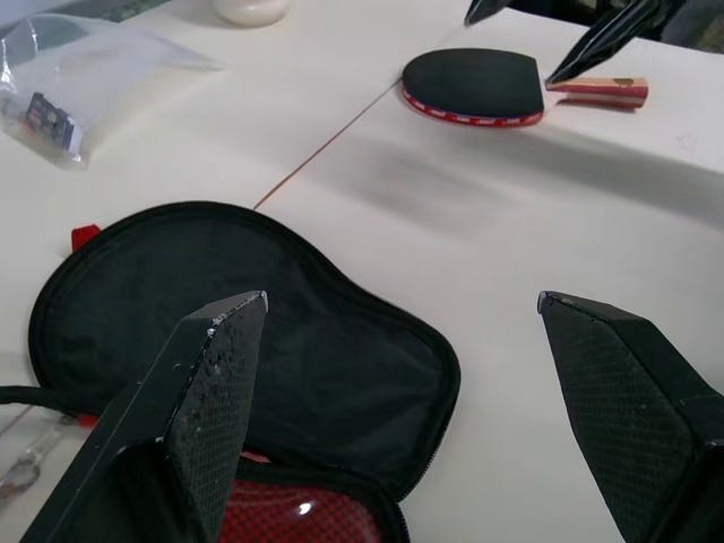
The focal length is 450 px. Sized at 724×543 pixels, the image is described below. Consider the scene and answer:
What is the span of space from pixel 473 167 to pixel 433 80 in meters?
0.140

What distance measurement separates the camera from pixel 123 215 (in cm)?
34.1

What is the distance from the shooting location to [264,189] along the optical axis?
0.362 m

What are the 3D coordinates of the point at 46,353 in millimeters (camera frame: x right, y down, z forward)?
(-183, 47, 258)

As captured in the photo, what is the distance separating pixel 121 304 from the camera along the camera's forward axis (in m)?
0.282

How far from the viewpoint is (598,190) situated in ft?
1.210

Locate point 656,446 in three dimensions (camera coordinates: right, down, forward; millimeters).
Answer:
(43, 25, 63)

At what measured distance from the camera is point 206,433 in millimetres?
67

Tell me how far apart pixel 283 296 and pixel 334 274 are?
1.43 inches

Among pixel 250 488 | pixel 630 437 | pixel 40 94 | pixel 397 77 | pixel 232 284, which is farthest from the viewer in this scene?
pixel 397 77

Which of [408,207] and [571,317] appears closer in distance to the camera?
[571,317]

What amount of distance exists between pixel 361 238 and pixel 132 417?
0.272 metres

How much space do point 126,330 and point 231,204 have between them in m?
0.127

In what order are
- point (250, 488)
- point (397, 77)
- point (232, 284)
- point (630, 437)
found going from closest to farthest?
point (630, 437), point (250, 488), point (232, 284), point (397, 77)

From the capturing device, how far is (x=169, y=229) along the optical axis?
0.322 metres

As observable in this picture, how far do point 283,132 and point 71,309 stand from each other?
23.3 centimetres

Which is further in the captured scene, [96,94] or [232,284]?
[96,94]

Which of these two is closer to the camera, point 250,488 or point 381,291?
point 250,488

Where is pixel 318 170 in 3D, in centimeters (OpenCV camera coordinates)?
(-3.6, -8.8, 37.9)

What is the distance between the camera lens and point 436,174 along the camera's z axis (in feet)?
1.236

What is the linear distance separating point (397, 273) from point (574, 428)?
0.726 feet

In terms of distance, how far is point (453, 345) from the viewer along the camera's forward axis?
0.274 meters

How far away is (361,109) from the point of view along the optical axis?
446 millimetres
